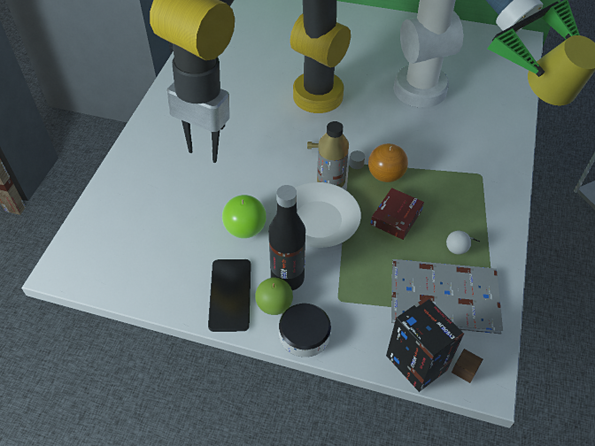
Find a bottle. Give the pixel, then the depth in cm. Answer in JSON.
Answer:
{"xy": [333, 156], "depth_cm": 116.7}

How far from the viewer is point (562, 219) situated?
2.210 meters

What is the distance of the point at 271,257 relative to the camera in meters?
1.045

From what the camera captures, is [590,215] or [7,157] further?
[590,215]

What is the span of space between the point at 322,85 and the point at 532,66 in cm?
51.4

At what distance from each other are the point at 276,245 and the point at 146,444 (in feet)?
3.261

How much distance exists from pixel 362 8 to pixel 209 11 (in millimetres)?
839

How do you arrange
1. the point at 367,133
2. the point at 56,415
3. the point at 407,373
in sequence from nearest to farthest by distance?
the point at 407,373 < the point at 367,133 < the point at 56,415

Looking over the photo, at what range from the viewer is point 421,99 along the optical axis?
1.370 metres

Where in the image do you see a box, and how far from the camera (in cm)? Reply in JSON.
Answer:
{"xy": [423, 343], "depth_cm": 90.2}

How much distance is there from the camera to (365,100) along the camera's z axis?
1407 mm

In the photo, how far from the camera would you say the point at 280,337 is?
1028 millimetres

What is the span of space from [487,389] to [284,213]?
421mm

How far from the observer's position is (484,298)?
1.082 meters

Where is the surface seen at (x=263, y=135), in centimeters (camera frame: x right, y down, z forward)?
(-7.3, -18.6, 133.7)

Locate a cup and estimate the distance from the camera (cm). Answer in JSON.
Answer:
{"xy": [566, 70], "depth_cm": 90.7}

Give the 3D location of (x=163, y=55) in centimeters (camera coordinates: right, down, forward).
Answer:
(-48.9, -61.1, 227.4)

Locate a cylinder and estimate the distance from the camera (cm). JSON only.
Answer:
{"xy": [357, 159], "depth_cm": 126.4}

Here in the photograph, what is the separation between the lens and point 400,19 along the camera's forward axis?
1594 millimetres

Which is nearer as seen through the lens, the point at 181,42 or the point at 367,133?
the point at 181,42

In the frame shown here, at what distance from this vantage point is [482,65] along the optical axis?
4.865ft
